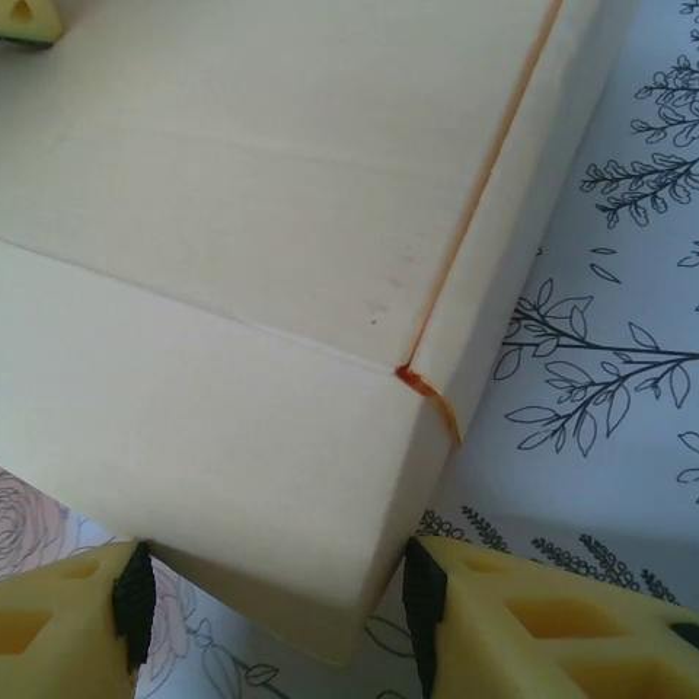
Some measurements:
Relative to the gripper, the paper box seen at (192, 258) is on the left.
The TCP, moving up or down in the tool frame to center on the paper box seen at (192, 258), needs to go 1.8 inches up.
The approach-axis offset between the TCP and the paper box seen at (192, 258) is 0.8 inches.
